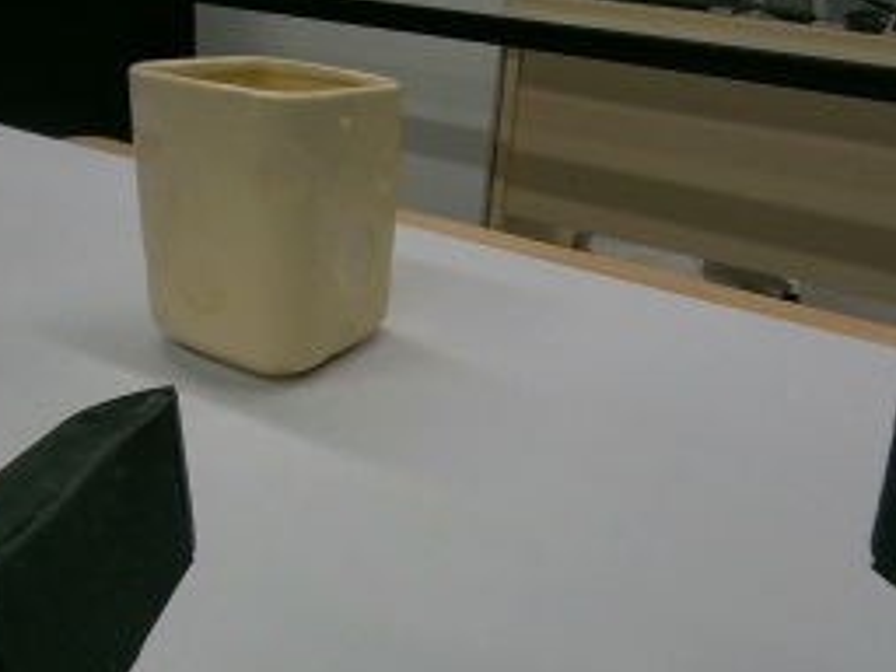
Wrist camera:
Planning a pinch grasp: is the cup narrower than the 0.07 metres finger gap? no
